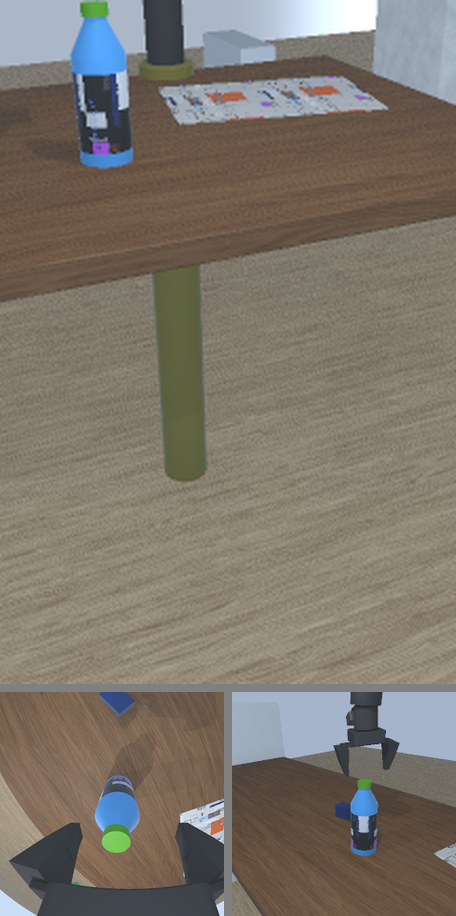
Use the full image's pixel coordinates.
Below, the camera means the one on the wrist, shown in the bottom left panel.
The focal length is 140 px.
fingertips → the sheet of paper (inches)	13.6
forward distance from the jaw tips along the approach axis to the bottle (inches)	1.6
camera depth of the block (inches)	7.5
